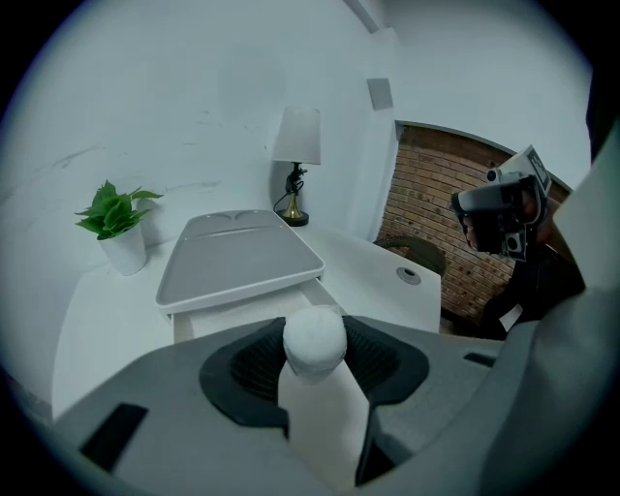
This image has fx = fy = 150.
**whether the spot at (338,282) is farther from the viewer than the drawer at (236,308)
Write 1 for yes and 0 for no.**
1

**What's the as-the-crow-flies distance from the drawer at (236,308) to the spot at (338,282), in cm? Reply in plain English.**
distance from the drawer at (236,308) to the spot at (338,282) is roughly 18.8 centimeters

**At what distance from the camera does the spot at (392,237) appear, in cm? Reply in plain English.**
From where the picture was taken, the spot at (392,237) is about 97.2 centimeters away.

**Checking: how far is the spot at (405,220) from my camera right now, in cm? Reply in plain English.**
The spot at (405,220) appears at a camera distance of 108.7 centimeters.

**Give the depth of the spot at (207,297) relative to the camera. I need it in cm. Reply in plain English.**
The spot at (207,297) sits 11.8 centimeters from the camera.

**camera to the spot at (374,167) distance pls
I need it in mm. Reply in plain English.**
From the lens, the spot at (374,167) is about 935 millimeters away.

